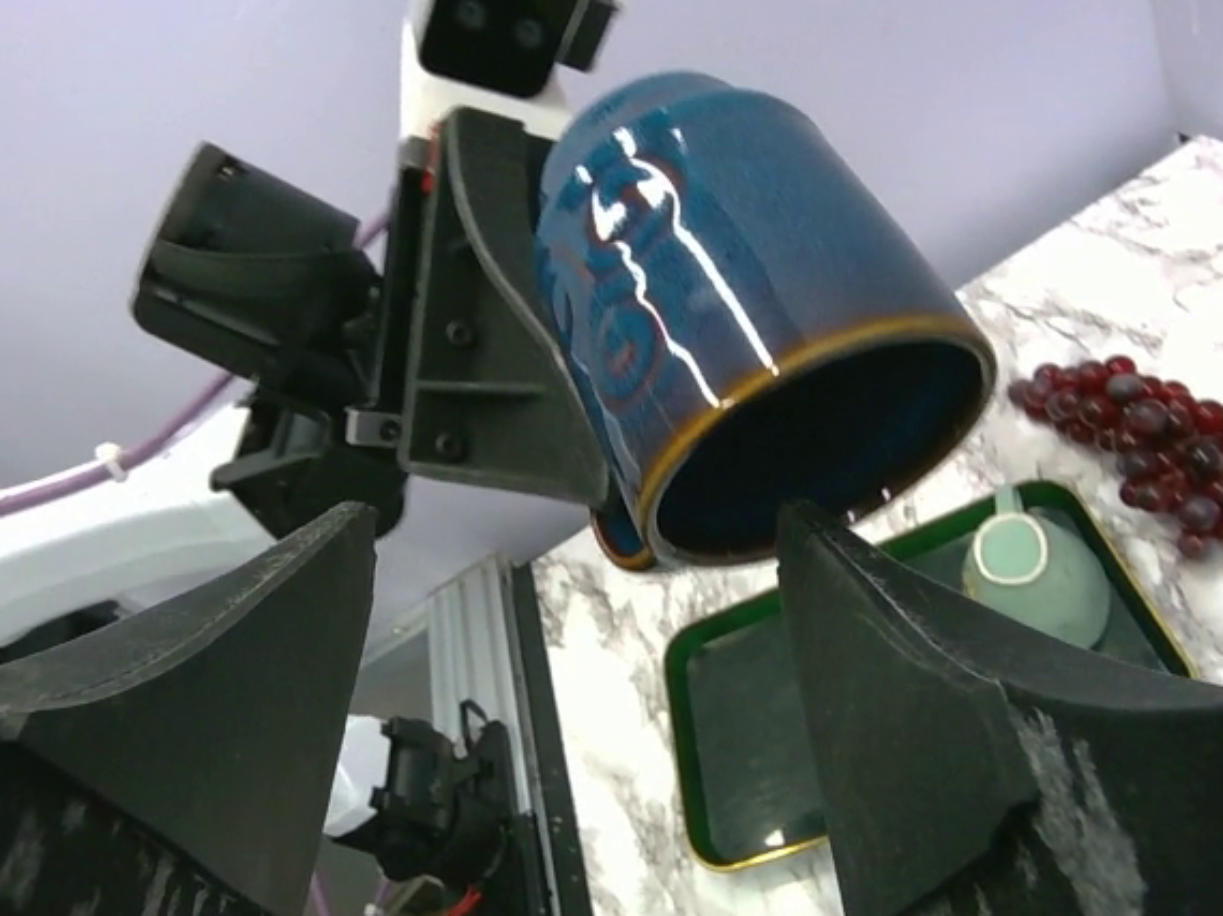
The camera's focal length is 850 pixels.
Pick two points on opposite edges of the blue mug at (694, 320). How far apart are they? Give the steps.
Real span ≈ 6.2 cm
Endpoints: (560, 351), (930, 266)
Span in pixels = √((930 - 560)² + (351 - 266)²) = 380 px
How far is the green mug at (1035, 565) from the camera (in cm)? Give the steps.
Real span ≈ 8.8 cm
Endpoints: (975, 533), (1110, 607)
Span in pixels = √((1110 - 975)² + (607 - 533)²) = 154 px
Depth = focal length × real span / span in pixels = 850 × 8.8 / 154 = 48.6 cm
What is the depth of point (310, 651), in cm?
11.6
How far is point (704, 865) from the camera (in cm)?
52.5
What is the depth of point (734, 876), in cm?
53.4
